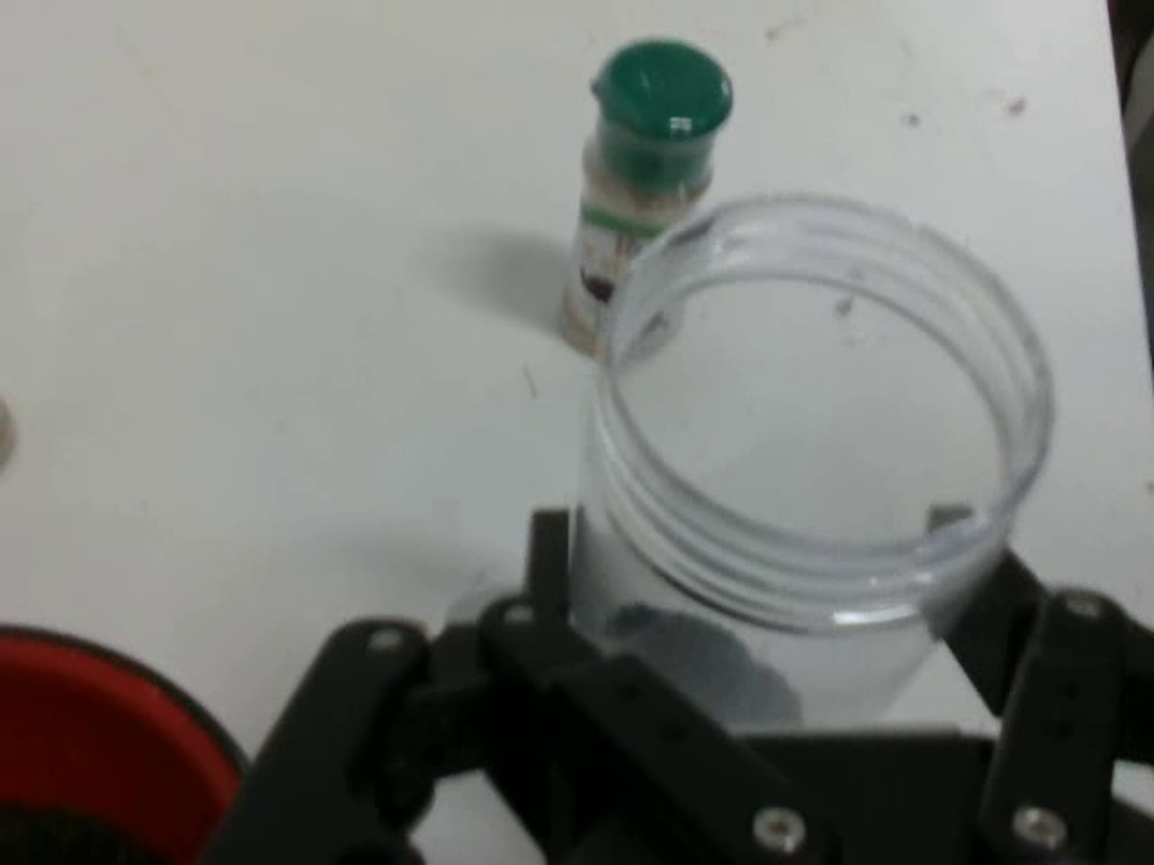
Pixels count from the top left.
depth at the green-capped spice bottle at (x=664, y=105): 282 mm
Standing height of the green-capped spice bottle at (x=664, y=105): 101 mm
